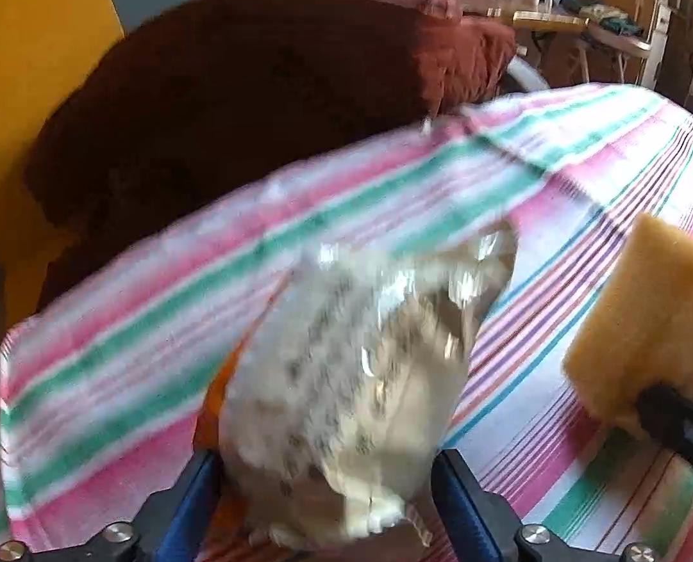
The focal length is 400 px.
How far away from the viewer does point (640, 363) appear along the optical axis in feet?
0.344

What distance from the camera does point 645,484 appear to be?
0.360ft

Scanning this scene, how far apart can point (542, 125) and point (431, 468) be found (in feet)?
0.984

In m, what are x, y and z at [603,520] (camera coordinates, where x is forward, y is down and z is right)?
(0.103, 0.083, 0.099)

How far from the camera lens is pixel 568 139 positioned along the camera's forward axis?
0.914 ft

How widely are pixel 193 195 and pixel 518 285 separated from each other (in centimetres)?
34.1

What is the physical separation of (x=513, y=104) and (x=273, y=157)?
9.47 inches

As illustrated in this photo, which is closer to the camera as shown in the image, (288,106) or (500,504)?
(500,504)

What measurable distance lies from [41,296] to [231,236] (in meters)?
0.354

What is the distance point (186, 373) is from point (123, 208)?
0.329m

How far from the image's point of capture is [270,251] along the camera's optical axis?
198 millimetres

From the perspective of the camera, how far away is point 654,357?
0.330ft

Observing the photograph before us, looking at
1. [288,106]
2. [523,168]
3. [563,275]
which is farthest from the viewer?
[288,106]

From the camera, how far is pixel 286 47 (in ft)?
1.058

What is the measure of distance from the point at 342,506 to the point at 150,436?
3.76 inches

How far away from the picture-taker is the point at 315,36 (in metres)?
0.308

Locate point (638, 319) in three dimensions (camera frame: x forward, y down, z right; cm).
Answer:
(10.7, 0.8, 10.0)

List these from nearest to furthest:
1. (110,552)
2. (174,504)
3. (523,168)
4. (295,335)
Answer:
(110,552) → (174,504) → (295,335) → (523,168)

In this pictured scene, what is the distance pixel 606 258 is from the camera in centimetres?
19.0

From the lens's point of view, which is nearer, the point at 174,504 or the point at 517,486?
the point at 174,504

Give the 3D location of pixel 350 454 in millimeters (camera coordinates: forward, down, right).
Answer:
(81, 38, 1)

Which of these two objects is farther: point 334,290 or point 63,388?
point 63,388

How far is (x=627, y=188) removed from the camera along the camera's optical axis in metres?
0.238
